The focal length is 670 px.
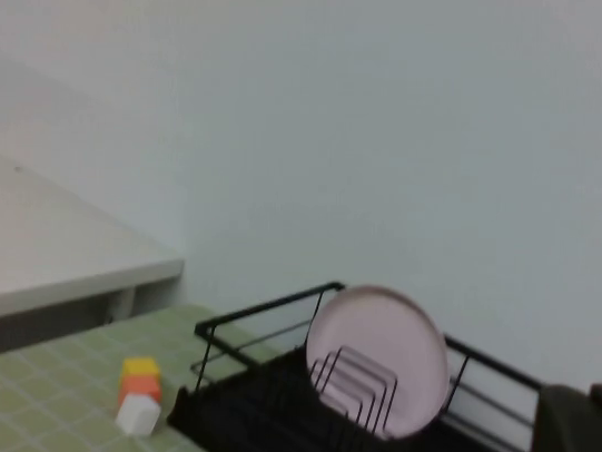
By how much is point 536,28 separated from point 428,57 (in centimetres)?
12.8

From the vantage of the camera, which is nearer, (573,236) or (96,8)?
(573,236)

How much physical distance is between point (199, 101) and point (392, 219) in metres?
0.365

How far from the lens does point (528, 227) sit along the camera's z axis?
786 millimetres

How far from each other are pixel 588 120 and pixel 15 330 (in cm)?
81.2

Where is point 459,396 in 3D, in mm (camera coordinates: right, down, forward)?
(202, 219, 854)

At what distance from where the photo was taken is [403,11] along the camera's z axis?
2.730ft

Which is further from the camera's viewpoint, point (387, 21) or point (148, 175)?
point (148, 175)

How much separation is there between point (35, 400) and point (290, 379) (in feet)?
0.953

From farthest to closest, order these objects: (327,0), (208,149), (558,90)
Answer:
(208,149) → (327,0) → (558,90)

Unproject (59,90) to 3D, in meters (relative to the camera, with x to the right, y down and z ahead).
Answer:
(-0.428, -0.239, 1.226)

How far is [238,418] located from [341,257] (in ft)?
0.998

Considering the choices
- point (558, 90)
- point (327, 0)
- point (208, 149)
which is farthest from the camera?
point (208, 149)

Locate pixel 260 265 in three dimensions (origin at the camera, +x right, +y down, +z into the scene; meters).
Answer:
(-0.061, 0.061, 1.030)

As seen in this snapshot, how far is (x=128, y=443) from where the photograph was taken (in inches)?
26.36

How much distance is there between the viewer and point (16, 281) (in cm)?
91.8

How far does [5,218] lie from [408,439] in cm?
72.4

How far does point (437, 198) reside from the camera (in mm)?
845

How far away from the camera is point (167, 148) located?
3.615ft

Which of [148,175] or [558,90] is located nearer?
[558,90]

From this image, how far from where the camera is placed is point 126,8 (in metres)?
1.095

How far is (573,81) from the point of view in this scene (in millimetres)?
734

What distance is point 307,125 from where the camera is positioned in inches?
36.97
